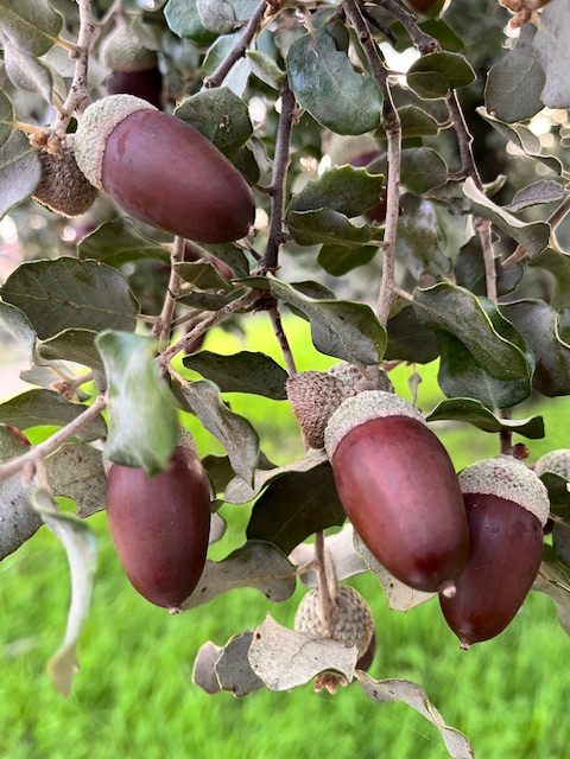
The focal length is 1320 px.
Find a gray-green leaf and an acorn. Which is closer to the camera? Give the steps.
Gray-green leaf: pixel (137, 403), depth ≈ 17.9 cm
Acorn: pixel (398, 490), depth ≈ 20.0 cm
Compare the depths: 17.9 < 20.0
Closer to the camera: gray-green leaf
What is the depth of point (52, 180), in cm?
24.0
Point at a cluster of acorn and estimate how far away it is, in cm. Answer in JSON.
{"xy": [428, 503], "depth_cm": 19.9}
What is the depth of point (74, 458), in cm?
24.4
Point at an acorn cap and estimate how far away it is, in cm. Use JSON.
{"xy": [102, 131], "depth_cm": 22.7}
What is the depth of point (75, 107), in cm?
23.5
